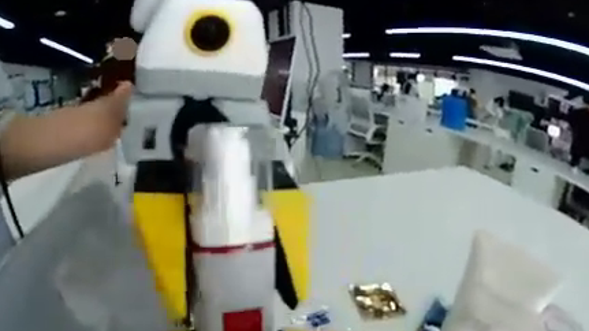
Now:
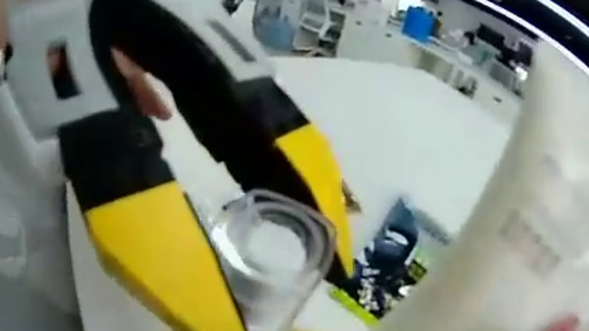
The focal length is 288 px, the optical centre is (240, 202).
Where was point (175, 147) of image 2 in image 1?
hidden
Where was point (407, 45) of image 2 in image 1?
[447, 137]
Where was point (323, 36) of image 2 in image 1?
[370, 140]
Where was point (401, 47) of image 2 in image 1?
[441, 140]
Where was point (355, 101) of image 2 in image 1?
[402, 218]
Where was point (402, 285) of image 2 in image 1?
out of view
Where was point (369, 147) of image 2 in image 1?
[413, 259]
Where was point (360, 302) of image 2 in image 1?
out of view
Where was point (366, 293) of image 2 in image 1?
out of view
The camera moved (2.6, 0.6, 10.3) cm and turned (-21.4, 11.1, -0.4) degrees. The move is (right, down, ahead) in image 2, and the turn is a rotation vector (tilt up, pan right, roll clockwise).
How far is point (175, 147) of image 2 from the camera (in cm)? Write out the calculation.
Same point in image 1: hidden, so can't triangulate
Estimated depth ≈ 30.1 cm
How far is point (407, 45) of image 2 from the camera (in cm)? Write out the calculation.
Same point in image 1: (447, 137)
Lens distortion: too large to triangulate
Estimated depth ≈ 193.4 cm
